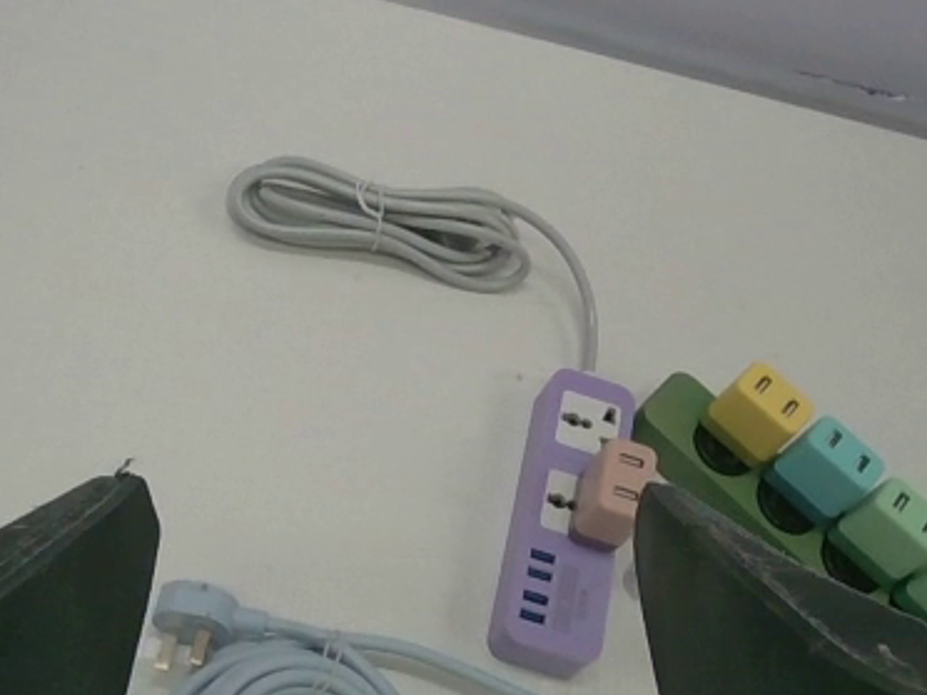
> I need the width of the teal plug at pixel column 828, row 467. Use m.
Just about 0.050 m.
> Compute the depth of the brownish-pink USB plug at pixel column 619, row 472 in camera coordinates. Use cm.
I'd say 45.6 cm.
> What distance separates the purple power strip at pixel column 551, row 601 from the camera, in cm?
I'd say 46.6 cm.
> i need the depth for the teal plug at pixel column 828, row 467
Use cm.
Estimated at 48.6 cm.
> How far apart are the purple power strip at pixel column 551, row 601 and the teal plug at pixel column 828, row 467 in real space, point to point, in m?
About 0.156 m.
